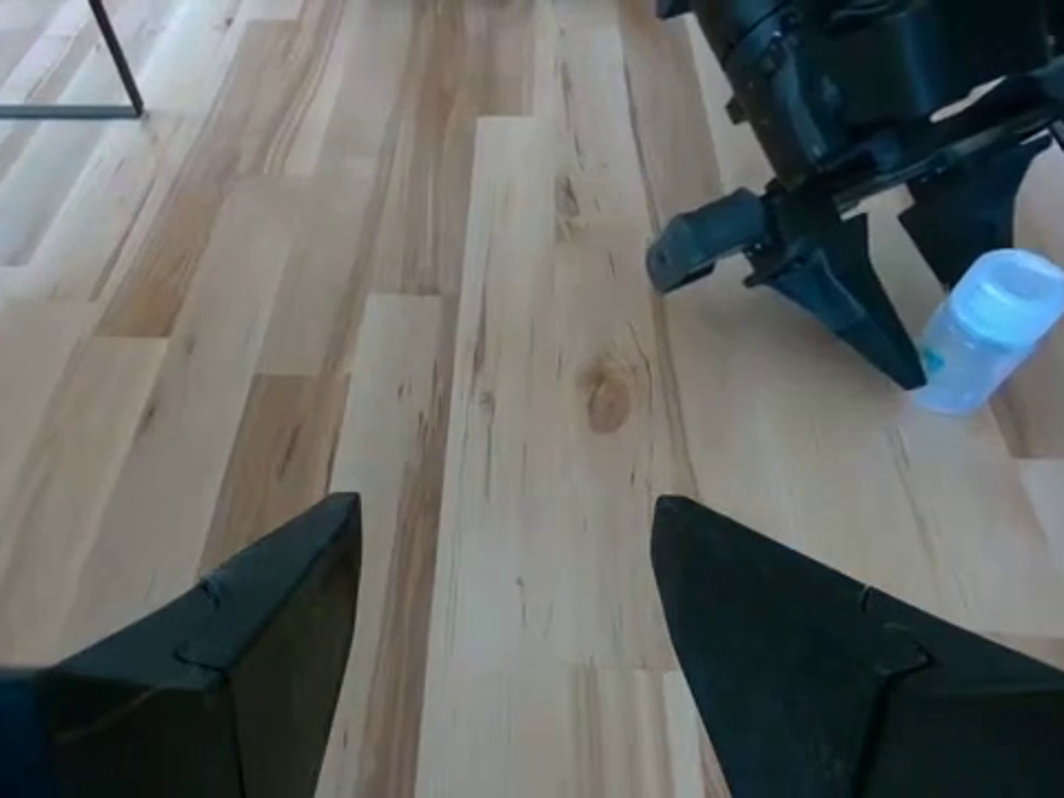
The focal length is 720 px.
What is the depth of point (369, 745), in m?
0.22
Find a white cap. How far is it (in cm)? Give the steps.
Location: (1014, 295)
Opposite edges: (983, 335), (1042, 257)
Size in pixels = √((1042 - 983)² + (335 - 257)²) = 98 px
Actual size ≈ 3.3 cm
Depth = focal length · actual size / size in pixels = 720 · 3.3 / 98 = 24.2 cm
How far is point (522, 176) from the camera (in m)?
0.38
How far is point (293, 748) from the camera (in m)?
0.07
